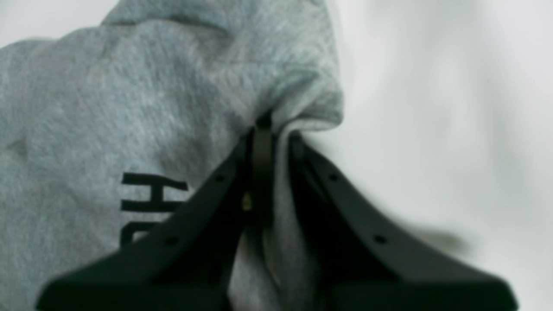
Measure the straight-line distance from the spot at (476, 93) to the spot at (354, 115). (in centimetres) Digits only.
5.1
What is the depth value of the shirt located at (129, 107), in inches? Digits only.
4.7
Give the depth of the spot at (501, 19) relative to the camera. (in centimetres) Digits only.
9.8
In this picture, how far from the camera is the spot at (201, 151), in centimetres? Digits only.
11.9
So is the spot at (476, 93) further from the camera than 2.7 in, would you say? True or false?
True
